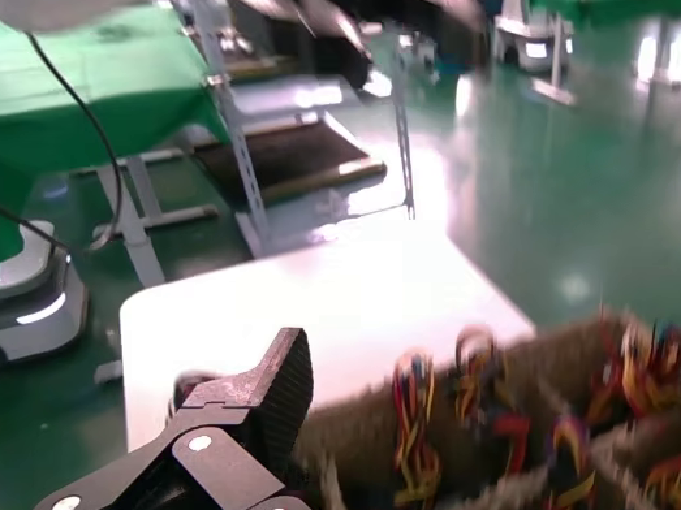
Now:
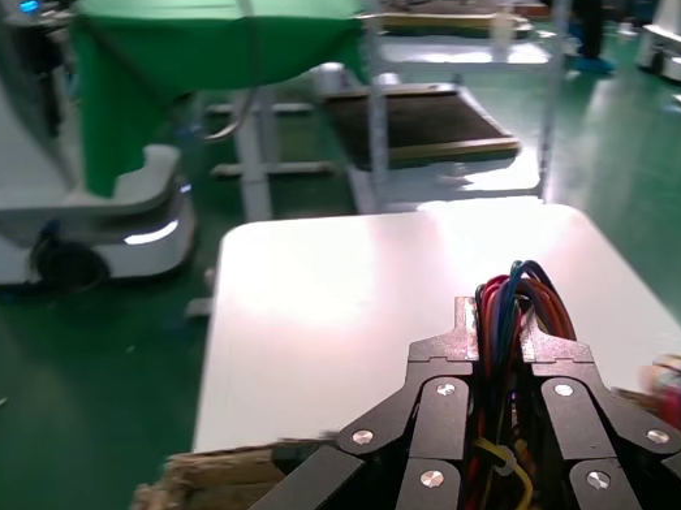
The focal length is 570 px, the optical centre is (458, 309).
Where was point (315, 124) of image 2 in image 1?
[189, 169]
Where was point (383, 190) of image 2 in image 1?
[265, 229]
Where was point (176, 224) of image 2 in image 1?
[66, 295]
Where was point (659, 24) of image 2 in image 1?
[507, 17]
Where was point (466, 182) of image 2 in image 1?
[344, 206]
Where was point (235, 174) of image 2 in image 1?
[116, 234]
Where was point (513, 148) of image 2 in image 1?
[379, 169]
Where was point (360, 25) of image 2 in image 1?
[209, 89]
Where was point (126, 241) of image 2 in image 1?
[17, 322]
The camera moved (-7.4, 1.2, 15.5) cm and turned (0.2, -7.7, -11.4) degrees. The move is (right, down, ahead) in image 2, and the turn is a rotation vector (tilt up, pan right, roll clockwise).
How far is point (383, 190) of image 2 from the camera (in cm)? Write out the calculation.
In image 1: (265, 229)
Lens distortion: small
With the camera's turn undone = (265, 229) rotated by (-0.2, 7.7, 11.4) degrees = (365, 206)
Parallax in x = 365 - 383 = -18 px
Pixels from centre = 365 - 458 = -93 px
Depth = (focal length * move right - pixels from centre * move ahead) / parallax = (570 * (-7.4) - (-93) * 15.5) / (-18) = (-4218 - (-1441.5)) / (-18) = -2776.5 / (-18) = 154.2 cm
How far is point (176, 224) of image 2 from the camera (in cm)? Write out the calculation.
In image 1: (66, 295)
Lens distortion: small
With the camera's turn undone = (66, 295) rotated by (-0.2, 7.7, 11.4) degrees = (179, 234)
Parallax in y = 234 - 224 = 10 px
Pixels from centre = 234 - 309 = -75 px
Depth = (focal length * move down - pixels from centre * move ahead) / parallax = (570 * 1.2 - (-75) * 15.5) / 10 = (684 - (-1162.5)) / 10 = 1846.5 / 10 = 184.7 cm
